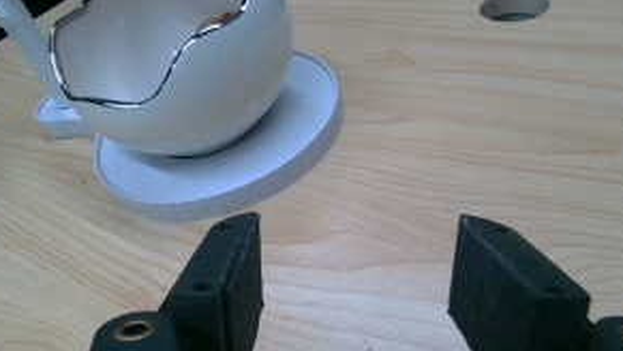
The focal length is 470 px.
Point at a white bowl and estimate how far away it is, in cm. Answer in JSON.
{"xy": [155, 48], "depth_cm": 31.1}
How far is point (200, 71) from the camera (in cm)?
21.9
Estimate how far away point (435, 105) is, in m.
0.290
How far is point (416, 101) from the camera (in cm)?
29.6
